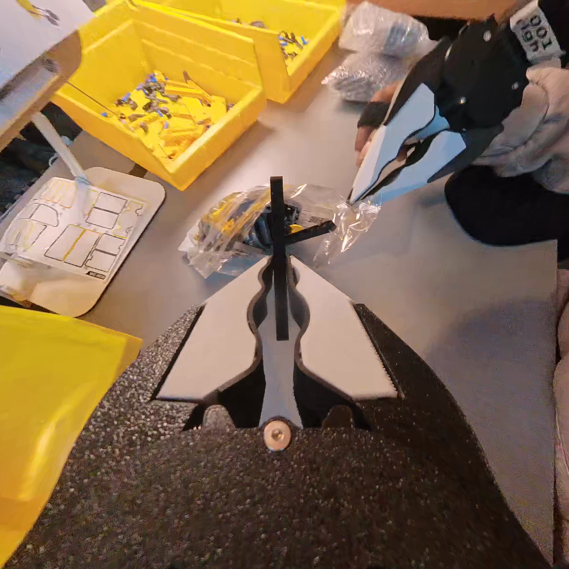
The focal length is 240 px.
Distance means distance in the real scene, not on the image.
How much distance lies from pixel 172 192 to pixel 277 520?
0.416 m

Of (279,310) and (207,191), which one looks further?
(207,191)

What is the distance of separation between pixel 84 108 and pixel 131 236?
6.30 inches

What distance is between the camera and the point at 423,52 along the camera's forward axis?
0.368 m

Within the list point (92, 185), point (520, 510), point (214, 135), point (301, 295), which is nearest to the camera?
point (301, 295)

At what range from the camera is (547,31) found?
15.4 cm

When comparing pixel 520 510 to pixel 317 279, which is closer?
pixel 317 279

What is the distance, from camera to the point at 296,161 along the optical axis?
1.224ft

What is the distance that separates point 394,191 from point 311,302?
16.2 cm

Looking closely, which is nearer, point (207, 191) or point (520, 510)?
point (520, 510)

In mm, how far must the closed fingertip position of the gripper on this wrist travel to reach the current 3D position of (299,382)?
90

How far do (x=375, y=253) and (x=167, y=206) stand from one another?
0.311 m

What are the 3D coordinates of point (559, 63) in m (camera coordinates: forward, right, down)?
(0.220, 0.253, -0.203)

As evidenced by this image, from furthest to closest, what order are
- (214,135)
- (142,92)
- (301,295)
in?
(142,92), (214,135), (301,295)

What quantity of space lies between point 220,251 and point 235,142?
0.271 m

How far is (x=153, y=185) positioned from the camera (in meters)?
0.374

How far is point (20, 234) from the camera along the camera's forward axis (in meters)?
0.332

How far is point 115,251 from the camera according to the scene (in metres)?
0.333

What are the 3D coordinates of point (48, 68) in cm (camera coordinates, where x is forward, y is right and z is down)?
(22.1, -21.9, -20.0)

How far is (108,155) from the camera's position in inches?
16.21

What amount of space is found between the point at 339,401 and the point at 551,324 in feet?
1.113

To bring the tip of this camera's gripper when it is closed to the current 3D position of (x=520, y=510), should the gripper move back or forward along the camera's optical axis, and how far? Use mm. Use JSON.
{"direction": "forward", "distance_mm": 58}

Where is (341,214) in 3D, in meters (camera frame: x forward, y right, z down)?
(0.200, 0.048, -0.059)

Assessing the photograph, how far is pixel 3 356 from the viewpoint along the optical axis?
29.5 centimetres

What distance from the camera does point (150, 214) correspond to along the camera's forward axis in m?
0.353

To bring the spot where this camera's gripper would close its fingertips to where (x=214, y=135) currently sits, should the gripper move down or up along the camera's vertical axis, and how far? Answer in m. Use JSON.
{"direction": "up", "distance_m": 0.196}

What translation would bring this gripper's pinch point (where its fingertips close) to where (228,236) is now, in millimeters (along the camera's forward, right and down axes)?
(77, -54, -32)
